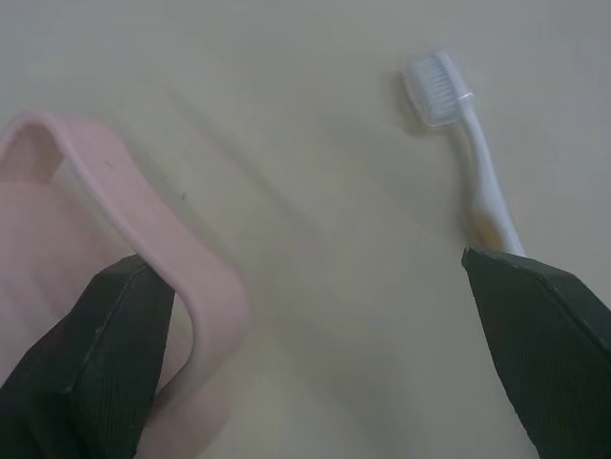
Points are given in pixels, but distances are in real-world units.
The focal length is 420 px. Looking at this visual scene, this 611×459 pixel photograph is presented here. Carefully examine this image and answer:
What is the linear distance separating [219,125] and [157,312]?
12.1 cm

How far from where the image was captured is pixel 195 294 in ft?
0.273

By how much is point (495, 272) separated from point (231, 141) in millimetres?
125

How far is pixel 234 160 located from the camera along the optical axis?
17.6 centimetres

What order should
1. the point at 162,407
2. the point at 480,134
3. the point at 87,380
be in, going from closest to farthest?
the point at 87,380
the point at 162,407
the point at 480,134

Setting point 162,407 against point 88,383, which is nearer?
point 88,383

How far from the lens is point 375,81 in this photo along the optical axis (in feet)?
0.578

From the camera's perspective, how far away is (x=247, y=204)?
169 millimetres

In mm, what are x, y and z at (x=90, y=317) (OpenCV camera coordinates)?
(-33, 14, 63)

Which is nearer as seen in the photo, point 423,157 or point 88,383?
point 88,383

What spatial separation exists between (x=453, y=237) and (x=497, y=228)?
0.015 m

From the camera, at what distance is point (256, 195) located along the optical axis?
0.169m

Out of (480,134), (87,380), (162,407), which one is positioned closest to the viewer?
(87,380)

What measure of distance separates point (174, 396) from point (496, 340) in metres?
0.068

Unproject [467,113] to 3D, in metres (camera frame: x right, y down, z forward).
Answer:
(0.064, -0.045, 0.164)

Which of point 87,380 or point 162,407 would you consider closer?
point 87,380

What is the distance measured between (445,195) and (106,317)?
126 mm

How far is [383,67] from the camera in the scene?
17.7 cm

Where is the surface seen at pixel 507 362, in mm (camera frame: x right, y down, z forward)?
(39, 26, 82)

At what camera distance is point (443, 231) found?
15.0cm

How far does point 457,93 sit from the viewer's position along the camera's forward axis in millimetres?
167

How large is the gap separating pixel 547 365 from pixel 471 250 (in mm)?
35

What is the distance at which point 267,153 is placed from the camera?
0.575ft
